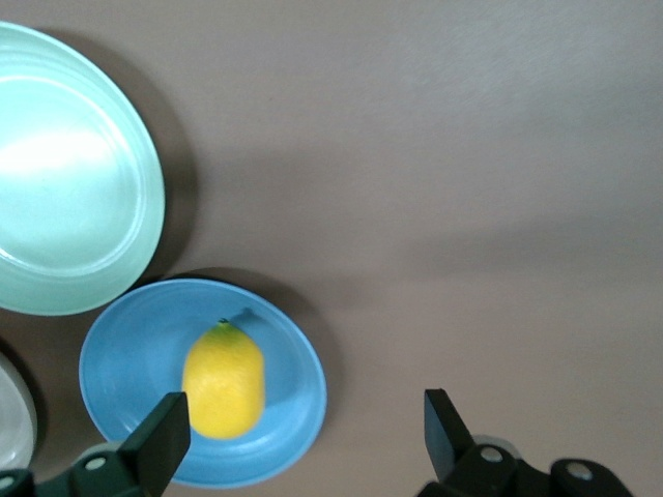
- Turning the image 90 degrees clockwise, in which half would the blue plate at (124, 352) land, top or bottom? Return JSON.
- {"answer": "top"}
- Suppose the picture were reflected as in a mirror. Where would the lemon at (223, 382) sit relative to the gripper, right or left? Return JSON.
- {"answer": "right"}
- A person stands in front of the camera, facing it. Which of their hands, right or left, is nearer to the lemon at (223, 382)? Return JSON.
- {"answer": "right"}
